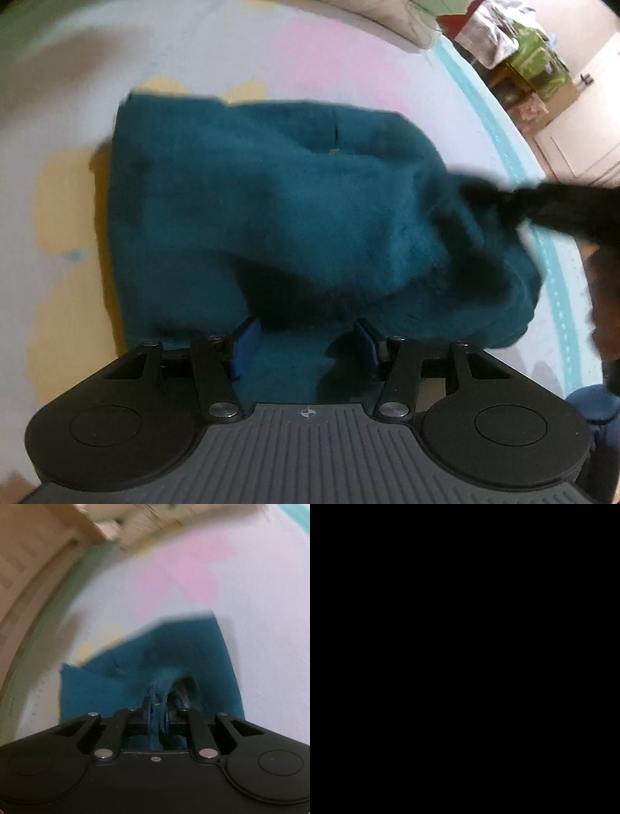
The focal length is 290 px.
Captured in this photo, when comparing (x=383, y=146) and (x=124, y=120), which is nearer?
(x=124, y=120)

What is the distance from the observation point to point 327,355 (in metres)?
0.137

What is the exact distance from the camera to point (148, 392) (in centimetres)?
6.0

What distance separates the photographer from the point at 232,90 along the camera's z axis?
21.5 cm

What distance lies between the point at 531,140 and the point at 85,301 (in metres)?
2.355

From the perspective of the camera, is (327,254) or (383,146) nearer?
(327,254)

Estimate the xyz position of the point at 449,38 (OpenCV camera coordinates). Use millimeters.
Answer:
(554, -836, 751)

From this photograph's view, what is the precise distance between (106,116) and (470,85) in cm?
73.9

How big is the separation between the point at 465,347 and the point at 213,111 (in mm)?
179

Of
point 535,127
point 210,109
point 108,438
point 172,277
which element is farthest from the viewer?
point 535,127

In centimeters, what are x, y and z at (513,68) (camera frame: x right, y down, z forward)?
(105.4, -95.3, 91.7)

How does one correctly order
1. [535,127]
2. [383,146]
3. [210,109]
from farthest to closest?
[535,127] > [383,146] > [210,109]

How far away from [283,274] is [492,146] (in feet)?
1.565

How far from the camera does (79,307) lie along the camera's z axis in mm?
120

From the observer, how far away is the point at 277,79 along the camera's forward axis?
0.803 ft

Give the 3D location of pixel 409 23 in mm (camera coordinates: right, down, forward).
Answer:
(231, -517, 446)

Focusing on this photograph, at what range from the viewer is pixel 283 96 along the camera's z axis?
0.234 meters

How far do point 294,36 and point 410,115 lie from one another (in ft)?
0.629

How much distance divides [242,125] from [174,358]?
0.136m

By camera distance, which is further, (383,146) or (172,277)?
(383,146)

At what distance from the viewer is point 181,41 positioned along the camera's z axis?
228 millimetres

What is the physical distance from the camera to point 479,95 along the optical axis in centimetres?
51.9

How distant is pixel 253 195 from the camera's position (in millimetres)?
136
